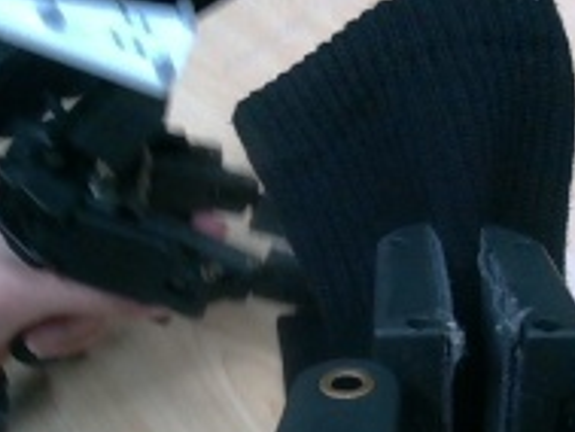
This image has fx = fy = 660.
Camera distance of the point at (536, 7)?
Answer:
10.2 cm.
distance camera the sock at (430, 129)
Answer:
9.9 cm.
Can you measure the point at (518, 427) to the sock at (430, 129)?
Answer:
4.7 cm.
